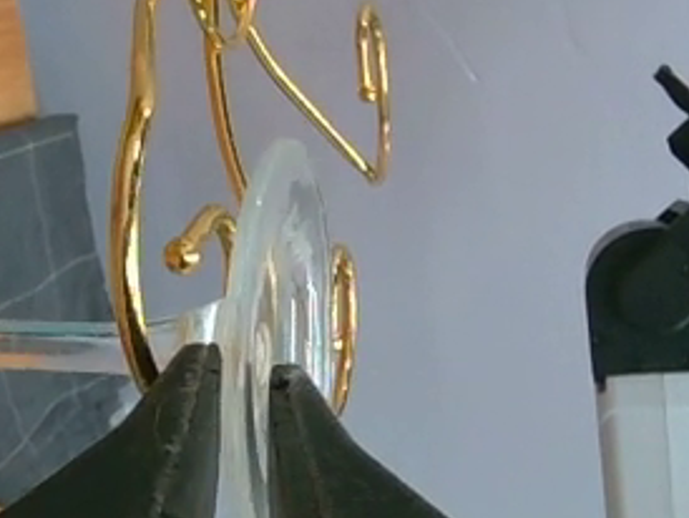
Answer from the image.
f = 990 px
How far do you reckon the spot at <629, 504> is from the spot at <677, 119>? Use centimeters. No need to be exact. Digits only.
33
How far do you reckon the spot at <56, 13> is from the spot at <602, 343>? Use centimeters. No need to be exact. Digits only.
51
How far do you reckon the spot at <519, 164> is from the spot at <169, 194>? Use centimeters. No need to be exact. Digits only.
28
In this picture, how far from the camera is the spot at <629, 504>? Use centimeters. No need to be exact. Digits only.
47
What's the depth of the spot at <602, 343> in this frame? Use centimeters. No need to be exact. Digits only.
45
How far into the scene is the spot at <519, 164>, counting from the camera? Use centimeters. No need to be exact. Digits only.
73
